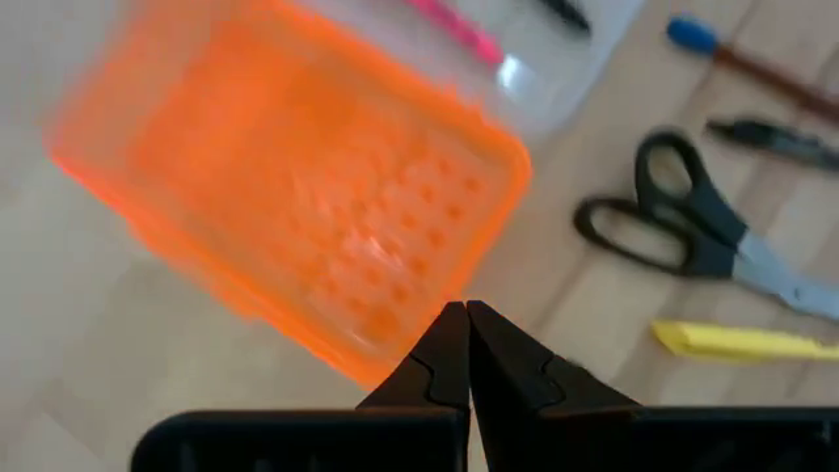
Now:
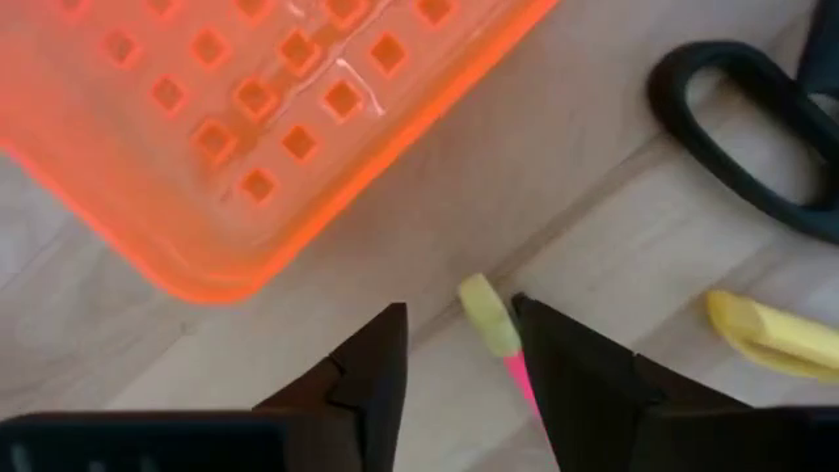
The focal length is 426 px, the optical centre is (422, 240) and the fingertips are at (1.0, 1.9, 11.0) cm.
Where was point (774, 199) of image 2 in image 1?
[663, 265]
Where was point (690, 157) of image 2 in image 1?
[610, 254]
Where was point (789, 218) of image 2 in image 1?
[674, 272]
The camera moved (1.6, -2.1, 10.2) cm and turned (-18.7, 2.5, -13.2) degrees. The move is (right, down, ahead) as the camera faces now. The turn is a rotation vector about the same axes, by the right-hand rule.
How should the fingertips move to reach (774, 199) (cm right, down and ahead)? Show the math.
In image 1: (663, 265)
Lens distortion: small
Without the rotation = (663, 265) rotated by (18.7, -2.5, 13.2) degrees = (646, 179)
Disparity in x = 646 - 774 = -128 px
Pixels from centre = 646 - 422 = 224 px
Depth = (focal length × move right - pixels from centre × move ahead) / disparity = (426 × 1.6 - 224 × 10.2) / (-128) = (681.6 - 2284.8) / (-128) = -1603.2 / (-128) = 12.5 cm
Right of the camera ≈ 10.5 cm
Down from the camera ≈ -1.2 cm
From the fingertips = (right, down, depth) - fingertips = (10.5, -1.2, 12.5) - (1.0, 1.9, 11.0) = (9.5, -3.1, 1.5) cm
Between the fingers? no
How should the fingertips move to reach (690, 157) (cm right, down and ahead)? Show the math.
In image 1: (610, 254)
Lens distortion: small
Without the rotation = (610, 254) rotated by (18.7, -2.5, 13.2) degrees = (601, 156)
Disparity in x = 601 - 690 = -89 px
Pixels from centre = 601 - 422 = 179 px
Depth = (focal length × move right - pixels from centre × move ahead) / disparity = (426 × 1.6 - 179 × 10.2) / (-89) = (681.6 - 1825.8) / (-89) = -1144.2 / (-89) = 12.9 cm
Right of the camera = (x - centre x) × depth / focal length = (690 - 422) × 12.9 / 426 = 8.1 cm
Down from the camera = (y - centre y) × depth / focal length = (157 - 240) × 12.9 / 426 = -2.5 cm
From the fingertips = (right, down, depth) - fingertips = (8.1, -2.5, 12.9) - (1.0, 1.9, 11.0) = (7.1, -4.4, 1.9) cm
Between the fingers? no
